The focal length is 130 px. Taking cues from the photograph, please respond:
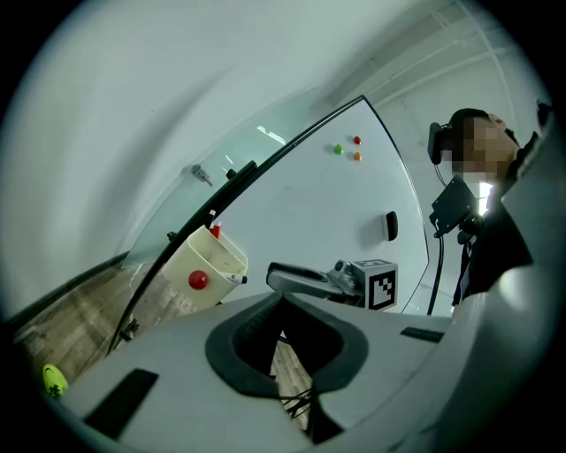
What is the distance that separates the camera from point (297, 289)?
0.161 metres

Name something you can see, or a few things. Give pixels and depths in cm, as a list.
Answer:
- whiteboard [309,187]: 33.8 cm
- black eraser [393,225]: 40.8 cm

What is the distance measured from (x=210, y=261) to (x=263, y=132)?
1165mm

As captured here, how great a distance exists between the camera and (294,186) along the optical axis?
326mm

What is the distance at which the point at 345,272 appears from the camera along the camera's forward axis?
19.2cm

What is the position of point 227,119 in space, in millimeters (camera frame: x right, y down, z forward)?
(-332, -644, 646)

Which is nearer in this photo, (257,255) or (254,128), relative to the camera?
(257,255)

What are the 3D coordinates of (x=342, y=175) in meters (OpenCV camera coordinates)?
(0.177, -0.148, 0.363)

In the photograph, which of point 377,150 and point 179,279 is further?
point 377,150

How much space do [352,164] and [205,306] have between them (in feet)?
1.706

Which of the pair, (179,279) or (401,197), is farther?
(401,197)

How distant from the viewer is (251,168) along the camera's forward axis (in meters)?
0.283

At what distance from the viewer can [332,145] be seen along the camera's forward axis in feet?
1.130

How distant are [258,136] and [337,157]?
926mm

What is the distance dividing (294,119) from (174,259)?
1507 millimetres

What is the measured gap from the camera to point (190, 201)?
895 millimetres

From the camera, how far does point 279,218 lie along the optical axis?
32.4 cm

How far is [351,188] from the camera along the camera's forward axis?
37.6 cm
